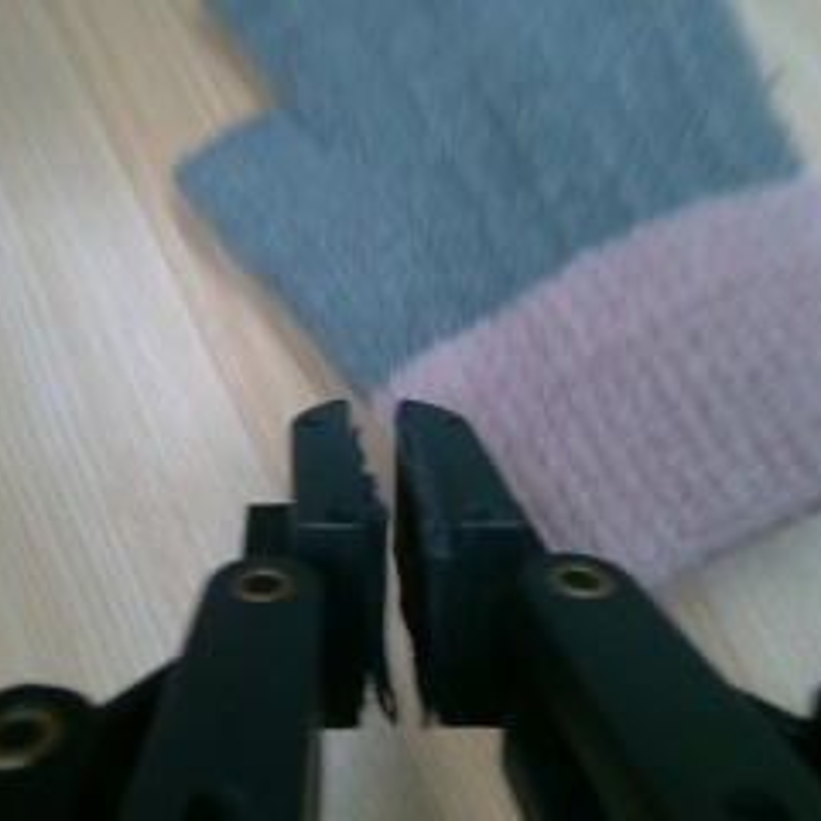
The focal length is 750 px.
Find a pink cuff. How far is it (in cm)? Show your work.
Location: (699, 395)
Edges: (613, 245), (734, 543)
Size in the image = √((734 − 613)² + (543 − 245)²) = 322 px
Actual size ≈ 5.0 cm
Depth = focal length × actual size / size in the image = 750 × 5.0 / 322 = 11.6 cm
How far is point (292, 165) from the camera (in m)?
0.151
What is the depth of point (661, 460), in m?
0.113
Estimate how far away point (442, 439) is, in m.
0.089
